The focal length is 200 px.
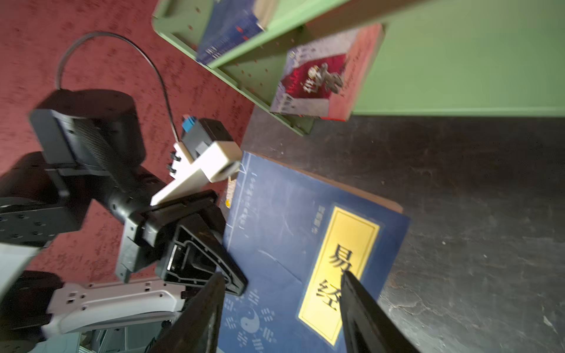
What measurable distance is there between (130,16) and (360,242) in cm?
76.3

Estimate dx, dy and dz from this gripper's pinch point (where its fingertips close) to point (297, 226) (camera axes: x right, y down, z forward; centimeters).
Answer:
(1.4, -1.3, 5.4)

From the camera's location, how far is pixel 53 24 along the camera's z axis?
18.13 inches

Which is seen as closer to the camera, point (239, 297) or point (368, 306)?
point (368, 306)

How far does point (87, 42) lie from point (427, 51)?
73.3 centimetres

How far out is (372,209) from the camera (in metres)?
0.128

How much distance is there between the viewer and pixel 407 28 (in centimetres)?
25.4

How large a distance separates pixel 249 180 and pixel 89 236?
666mm

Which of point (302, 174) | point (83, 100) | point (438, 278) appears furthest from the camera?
point (438, 278)

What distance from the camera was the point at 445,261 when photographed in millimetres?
257

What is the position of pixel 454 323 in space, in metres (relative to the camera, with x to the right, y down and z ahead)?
(0.208, 0.167, 0.235)

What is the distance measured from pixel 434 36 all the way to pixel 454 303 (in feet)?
0.971

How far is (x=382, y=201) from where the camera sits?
0.132 meters

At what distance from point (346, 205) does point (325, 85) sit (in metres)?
0.241

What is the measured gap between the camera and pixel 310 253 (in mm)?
147

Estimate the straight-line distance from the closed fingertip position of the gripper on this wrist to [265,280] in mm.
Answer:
80

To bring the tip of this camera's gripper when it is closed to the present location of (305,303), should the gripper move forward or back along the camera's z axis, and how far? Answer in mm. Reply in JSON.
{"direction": "forward", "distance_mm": 57}

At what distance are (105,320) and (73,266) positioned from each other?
35.1 centimetres

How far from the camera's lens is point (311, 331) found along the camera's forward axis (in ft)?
0.498

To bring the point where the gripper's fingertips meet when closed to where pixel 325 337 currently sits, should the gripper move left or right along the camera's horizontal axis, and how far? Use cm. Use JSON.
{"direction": "right", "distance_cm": 3.4}

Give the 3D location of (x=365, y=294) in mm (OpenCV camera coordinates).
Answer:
(34, 45, 78)

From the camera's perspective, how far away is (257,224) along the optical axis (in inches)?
6.49

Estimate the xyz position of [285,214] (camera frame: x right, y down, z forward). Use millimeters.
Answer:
(5, 30, 153)

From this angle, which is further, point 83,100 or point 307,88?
point 307,88

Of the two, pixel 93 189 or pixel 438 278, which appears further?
pixel 438 278

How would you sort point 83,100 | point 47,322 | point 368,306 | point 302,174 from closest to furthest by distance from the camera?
point 368,306
point 302,174
point 83,100
point 47,322

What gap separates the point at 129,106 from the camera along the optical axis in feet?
0.612
